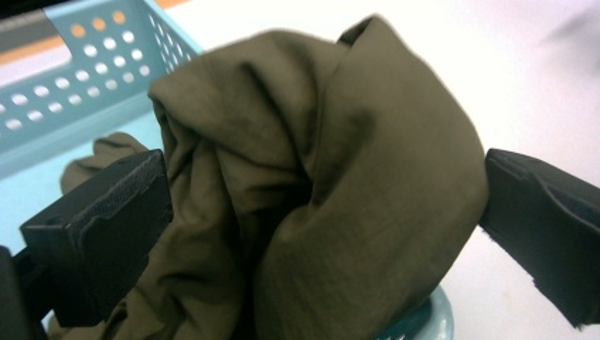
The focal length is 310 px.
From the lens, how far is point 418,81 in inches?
3.06

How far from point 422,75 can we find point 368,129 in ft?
0.075

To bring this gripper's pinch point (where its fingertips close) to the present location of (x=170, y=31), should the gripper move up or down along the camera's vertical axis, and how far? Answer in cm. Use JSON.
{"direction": "up", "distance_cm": 9.7}

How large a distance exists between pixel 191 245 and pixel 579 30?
0.501 metres

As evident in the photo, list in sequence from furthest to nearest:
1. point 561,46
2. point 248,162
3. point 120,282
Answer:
1. point 561,46
2. point 248,162
3. point 120,282

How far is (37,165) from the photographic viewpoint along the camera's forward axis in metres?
0.236

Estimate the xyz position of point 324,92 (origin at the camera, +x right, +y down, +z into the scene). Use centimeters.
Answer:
(0.6, -1.9, 7.6)

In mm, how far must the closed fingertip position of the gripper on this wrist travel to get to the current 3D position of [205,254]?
54

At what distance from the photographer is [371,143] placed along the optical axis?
73 mm

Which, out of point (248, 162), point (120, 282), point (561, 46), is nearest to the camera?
point (120, 282)

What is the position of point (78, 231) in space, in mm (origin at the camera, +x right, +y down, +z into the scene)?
(-40, 11, 56)

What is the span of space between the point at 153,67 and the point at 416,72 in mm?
252

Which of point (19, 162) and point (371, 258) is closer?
point (371, 258)

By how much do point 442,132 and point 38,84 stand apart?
0.275 meters

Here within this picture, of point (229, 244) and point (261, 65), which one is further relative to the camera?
point (229, 244)

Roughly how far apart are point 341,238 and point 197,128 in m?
0.054

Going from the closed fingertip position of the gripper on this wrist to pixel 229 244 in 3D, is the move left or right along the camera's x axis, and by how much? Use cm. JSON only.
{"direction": "left", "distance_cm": 3.6}

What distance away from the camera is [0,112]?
0.722 ft

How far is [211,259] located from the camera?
0.379ft

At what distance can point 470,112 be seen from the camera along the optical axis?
0.290 meters

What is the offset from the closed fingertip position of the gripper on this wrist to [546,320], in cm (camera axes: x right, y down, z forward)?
(14.4, 9.1, 7.8)

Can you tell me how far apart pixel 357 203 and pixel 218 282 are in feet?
0.244

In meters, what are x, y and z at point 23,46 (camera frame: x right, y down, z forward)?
(-0.186, -0.084, 0.205)

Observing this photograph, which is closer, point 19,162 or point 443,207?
point 443,207

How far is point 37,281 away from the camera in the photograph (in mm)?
54

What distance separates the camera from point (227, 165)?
9.6 cm

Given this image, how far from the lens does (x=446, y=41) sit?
13.88 inches
